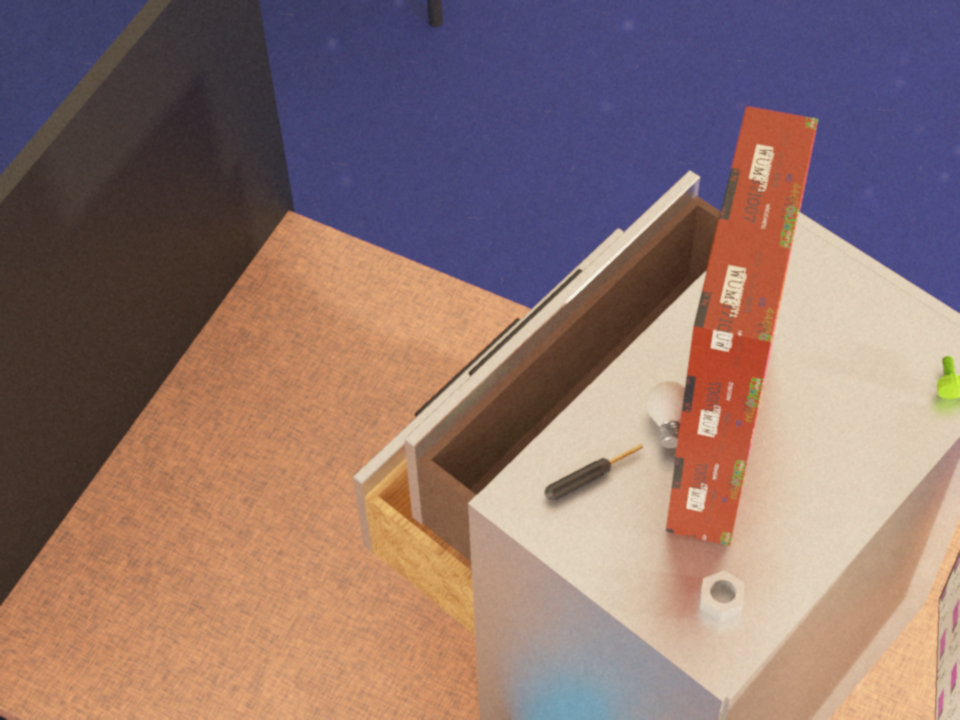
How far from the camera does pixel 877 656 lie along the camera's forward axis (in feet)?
6.137

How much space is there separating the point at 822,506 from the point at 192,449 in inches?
33.25

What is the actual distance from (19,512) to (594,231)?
1512mm

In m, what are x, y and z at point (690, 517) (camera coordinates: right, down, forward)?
(0.166, 0.124, 1.422)

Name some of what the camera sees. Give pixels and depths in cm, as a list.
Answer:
- box (738, 322): 121.1 cm
- bulb (666, 410): 148.0 cm

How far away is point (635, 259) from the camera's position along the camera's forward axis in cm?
165.4

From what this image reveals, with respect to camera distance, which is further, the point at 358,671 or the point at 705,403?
the point at 358,671

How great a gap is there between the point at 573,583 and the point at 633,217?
1843 mm

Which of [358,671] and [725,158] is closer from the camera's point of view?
[358,671]

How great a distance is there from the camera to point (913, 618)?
6.286 feet

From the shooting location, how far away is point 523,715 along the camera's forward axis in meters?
1.734

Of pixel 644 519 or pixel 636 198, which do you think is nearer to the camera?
pixel 644 519

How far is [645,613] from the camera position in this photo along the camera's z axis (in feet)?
4.633

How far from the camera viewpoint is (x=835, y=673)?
67.38 inches

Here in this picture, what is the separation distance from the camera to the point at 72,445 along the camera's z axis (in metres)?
1.955

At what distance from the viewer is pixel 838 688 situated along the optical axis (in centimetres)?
178.3

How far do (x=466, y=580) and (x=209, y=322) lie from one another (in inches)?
25.04

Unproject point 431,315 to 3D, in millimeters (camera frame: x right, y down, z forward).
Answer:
(-58, -53, 2148)
